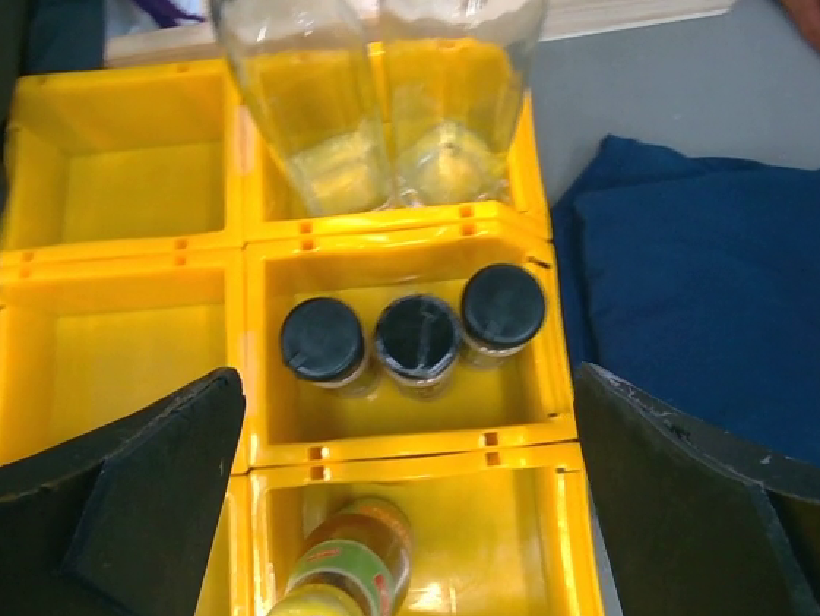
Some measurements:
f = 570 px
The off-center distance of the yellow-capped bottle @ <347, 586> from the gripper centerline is 0.019m to the left.
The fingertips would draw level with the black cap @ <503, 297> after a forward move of 0.096m.
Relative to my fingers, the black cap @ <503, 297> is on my right.
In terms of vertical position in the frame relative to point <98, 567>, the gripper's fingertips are further up.
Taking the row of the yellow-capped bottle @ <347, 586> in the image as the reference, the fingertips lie above it.
